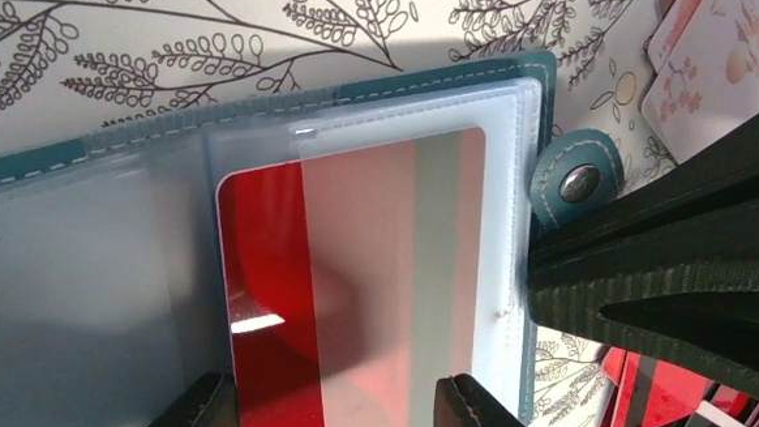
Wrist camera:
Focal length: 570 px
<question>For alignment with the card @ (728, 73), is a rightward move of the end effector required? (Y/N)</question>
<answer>Y</answer>
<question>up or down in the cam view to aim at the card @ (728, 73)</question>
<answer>up</answer>
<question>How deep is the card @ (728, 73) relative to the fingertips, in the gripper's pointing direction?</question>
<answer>3.9 inches</answer>
